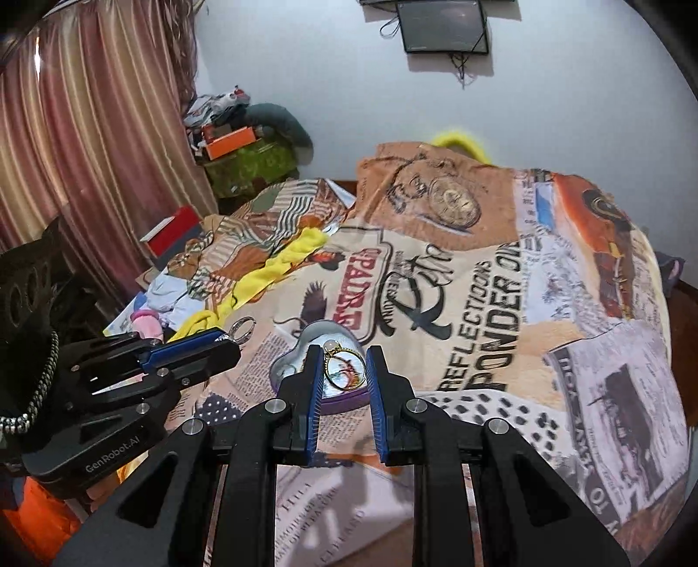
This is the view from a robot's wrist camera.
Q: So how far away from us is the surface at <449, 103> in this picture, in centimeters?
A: 101.4 centimeters
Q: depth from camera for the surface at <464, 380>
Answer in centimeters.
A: 22.5 centimeters
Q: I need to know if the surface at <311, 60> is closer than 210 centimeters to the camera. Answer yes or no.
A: Yes
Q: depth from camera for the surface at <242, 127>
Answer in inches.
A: 49.9 inches
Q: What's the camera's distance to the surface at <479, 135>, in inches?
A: 41.4 inches
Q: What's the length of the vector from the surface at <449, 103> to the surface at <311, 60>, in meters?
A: 0.817 meters
